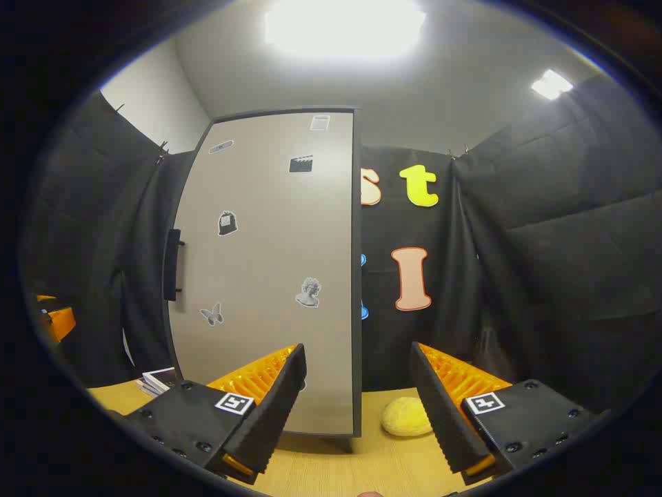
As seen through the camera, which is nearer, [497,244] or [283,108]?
[283,108]

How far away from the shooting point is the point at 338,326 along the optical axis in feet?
1.107

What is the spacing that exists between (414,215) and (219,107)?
7.503ft

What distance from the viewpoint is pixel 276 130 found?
0.432 meters

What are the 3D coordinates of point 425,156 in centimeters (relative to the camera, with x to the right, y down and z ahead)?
(51.6, -59.6, 105.8)

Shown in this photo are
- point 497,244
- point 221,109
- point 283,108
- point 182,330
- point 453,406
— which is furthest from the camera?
point 221,109

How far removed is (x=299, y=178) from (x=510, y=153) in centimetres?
86.6

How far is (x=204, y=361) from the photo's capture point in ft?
1.072

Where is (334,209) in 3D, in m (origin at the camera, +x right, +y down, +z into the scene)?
(0.005, -0.077, 0.378)

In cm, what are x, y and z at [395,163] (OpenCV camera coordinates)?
(34.0, -53.3, 108.7)

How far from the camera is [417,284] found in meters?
0.981

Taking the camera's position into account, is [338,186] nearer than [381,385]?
Yes

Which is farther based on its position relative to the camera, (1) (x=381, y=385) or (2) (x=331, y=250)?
(1) (x=381, y=385)

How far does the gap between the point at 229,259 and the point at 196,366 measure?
0.867 ft

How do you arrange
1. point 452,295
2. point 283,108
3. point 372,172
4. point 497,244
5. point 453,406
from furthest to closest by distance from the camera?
point 372,172 → point 452,295 → point 497,244 → point 283,108 → point 453,406

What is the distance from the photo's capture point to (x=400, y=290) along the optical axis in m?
1.010

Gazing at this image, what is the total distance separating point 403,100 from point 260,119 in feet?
6.260

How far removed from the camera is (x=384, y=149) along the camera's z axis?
112.0 cm

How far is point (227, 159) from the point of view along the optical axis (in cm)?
42.0

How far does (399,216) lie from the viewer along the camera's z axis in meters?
1.046

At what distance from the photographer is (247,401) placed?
0.209 ft

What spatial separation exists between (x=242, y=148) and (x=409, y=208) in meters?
0.852

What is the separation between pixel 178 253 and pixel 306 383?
0.371 metres
